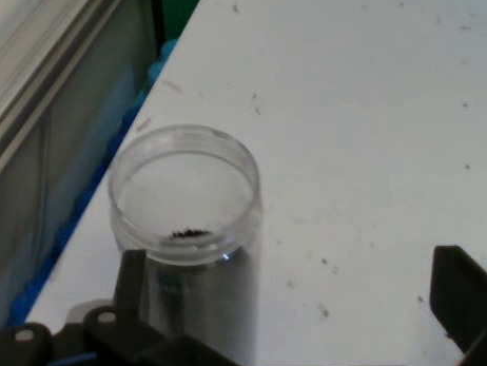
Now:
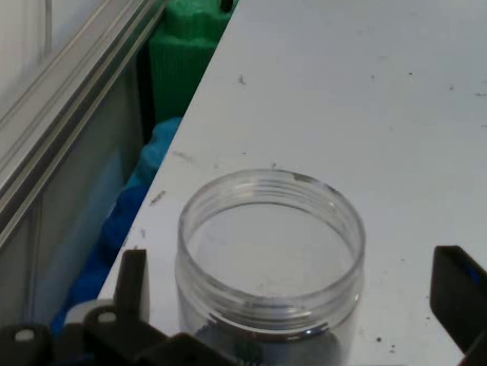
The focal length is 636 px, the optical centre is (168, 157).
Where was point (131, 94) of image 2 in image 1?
[144, 8]
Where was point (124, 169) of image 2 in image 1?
[136, 82]
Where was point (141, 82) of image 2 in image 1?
out of view
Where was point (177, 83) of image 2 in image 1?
[186, 1]
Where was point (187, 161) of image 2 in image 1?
[174, 90]
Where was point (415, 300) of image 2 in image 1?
[364, 226]
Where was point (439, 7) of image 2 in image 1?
out of view
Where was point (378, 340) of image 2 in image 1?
[324, 260]
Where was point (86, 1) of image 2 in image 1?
out of view
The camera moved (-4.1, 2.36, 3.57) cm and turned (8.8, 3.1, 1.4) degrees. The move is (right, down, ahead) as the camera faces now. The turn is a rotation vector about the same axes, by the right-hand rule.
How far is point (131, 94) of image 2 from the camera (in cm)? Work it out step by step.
In image 1: (144, 8)
Lens distortion: small
With the camera's turn undone = (144, 8) rotated by (-8.8, -3.1, -1.4) degrees = (108, 109)
Disparity in x = 108 - 131 = -23 px
Pixels from centre = 108 - 168 = -60 px
Depth = (focal length * move right - pixels from centre * move ahead) / disparity = (636 * (-4.1) - (-60) * 3.57) / (-23) = (-2607.6 - (-214.2)) / (-23) = -2393.4 / (-23) = 104.1 cm
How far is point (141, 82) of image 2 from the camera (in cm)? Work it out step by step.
In image 1: out of view, so can't triangulate
Depth: about 101.3 cm
